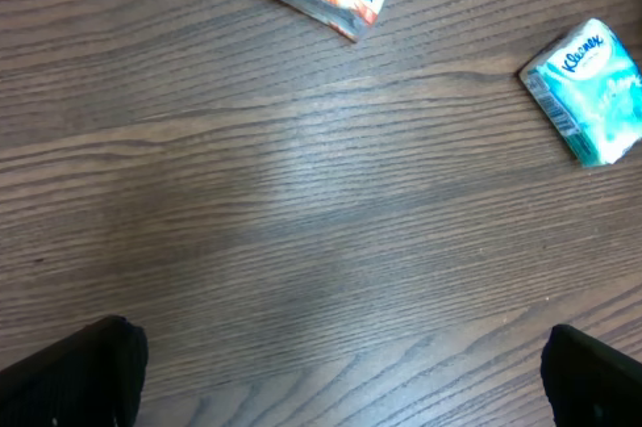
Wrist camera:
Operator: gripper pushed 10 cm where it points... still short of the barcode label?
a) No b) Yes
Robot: b) Yes
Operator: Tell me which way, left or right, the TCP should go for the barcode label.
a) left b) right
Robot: b) right
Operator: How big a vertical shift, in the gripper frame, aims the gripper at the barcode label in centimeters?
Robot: Up 0.3 cm
